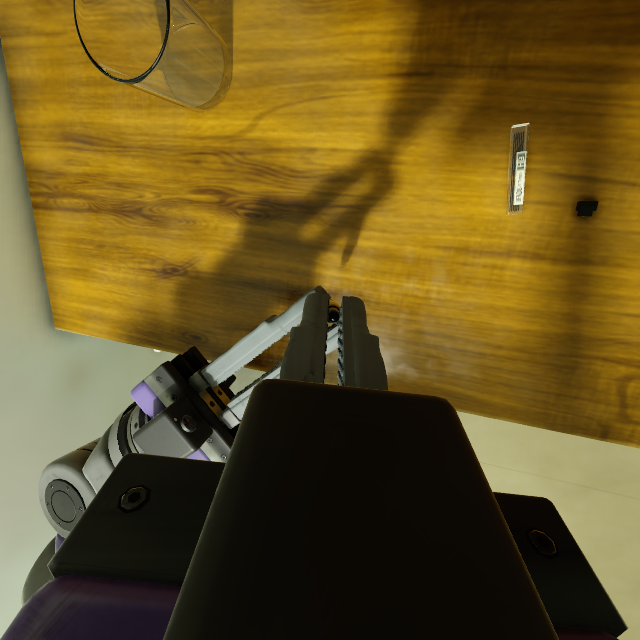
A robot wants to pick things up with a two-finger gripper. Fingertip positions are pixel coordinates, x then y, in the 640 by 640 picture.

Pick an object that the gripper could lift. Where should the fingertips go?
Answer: [[559, 208], [611, 209]]

